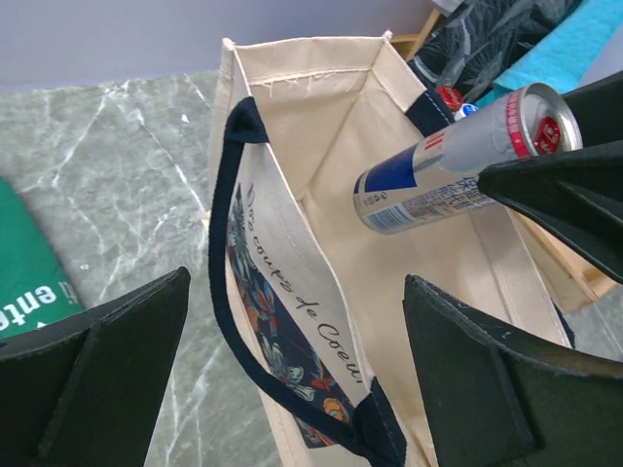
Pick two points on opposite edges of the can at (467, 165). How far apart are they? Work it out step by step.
Real size: about 13.6 cm
Opposite edges: (363, 222), (570, 110)
Apparent size = sqrt((570 - 363)^2 + (222 - 110)^2) = 235 px
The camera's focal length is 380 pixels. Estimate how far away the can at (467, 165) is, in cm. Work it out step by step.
Depth = focal length * real size / apparent size = 380 * 13.6 / 235 = 22.0 cm
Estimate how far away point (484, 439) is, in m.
0.080
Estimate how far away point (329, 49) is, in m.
0.306
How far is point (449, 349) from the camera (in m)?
0.100
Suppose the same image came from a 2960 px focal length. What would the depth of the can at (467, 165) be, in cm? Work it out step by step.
Depth = focal length * real size / apparent size = 2960 * 13.6 / 235 = 171.3 cm
